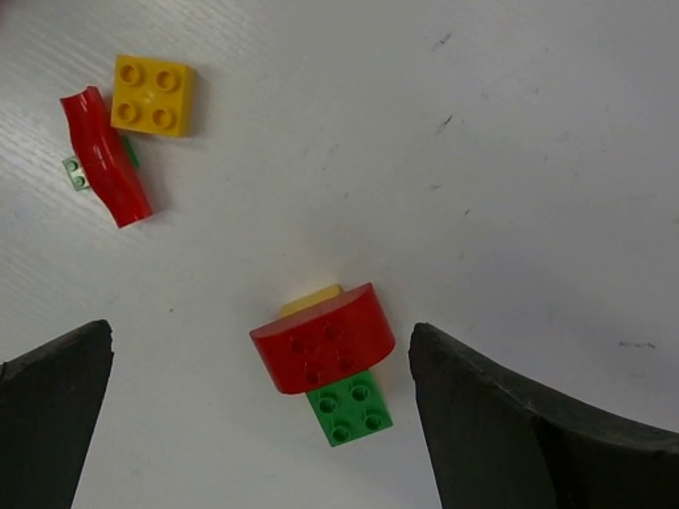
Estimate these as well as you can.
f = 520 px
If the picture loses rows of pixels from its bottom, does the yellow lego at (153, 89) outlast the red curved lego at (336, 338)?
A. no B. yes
B.
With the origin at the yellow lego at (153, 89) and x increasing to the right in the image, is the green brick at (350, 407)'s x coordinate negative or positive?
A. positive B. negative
A.
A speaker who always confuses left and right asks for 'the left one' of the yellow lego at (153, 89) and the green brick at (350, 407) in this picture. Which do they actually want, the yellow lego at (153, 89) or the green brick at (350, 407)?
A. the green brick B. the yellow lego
A.
